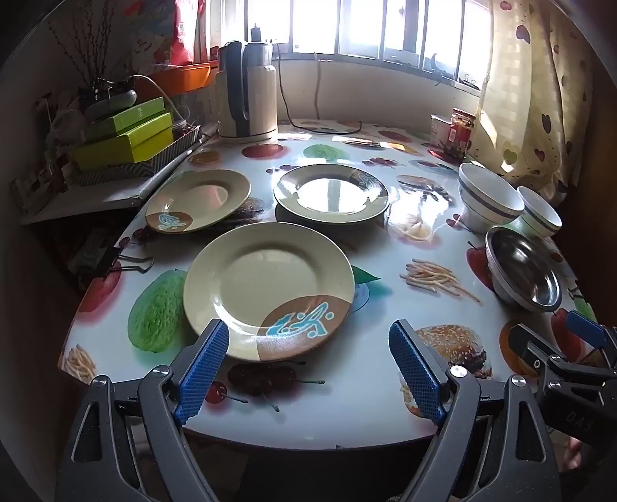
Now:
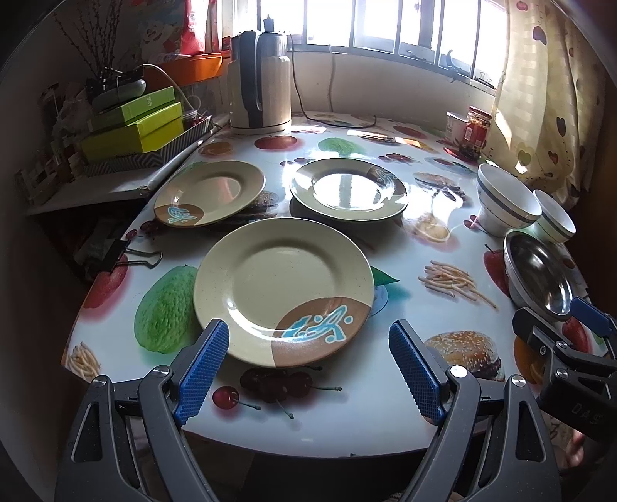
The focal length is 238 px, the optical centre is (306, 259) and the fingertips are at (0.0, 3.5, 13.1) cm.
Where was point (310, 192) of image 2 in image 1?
[294, 197]
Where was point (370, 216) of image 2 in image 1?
[352, 218]
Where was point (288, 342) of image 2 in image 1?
[272, 338]
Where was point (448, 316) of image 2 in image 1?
[430, 311]
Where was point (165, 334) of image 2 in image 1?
[157, 334]
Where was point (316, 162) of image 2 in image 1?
[300, 169]
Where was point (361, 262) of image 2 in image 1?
[342, 261]
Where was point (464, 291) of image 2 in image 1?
[446, 287]
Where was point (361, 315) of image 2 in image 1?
[342, 311]
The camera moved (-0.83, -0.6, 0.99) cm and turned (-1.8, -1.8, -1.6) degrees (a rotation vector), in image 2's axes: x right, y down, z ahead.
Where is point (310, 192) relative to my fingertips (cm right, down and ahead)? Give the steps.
Same point in image 1: (294, 197)
Lens distortion: small
Corrected for the turn = (294, 197) rotated by (1.8, 1.8, 1.6) degrees = (303, 189)
Shift in x = 303 - 310 = -7 px, too small to triangulate
Depth by eye: about 27.4 cm
Right of the camera: about 0.4 cm
Down from the camera: about -8.0 cm
From the fingertips = (right, down, depth) - fingertips = (0.4, -8.0, 27.4) - (0.0, 3.5, 13.1) = (0.4, -11.5, 14.3) cm
Between the fingers? no
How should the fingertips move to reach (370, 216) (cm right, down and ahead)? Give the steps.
Same point in image 1: (352, 218)
Lens distortion: small
Corrected for the turn = (352, 218) rotated by (1.8, 1.8, 1.6) degrees = (361, 211)
Shift in x = 361 - 370 = -9 px, too small to triangulate
Depth by eye: about 23.9 cm
Right of the camera: about 6.6 cm
Down from the camera: about -4.5 cm
From the fingertips = (right, down, depth) - fingertips = (6.6, -4.5, 23.9) - (0.0, 3.5, 13.1) = (6.6, -8.0, 10.8) cm
Between the fingers? no
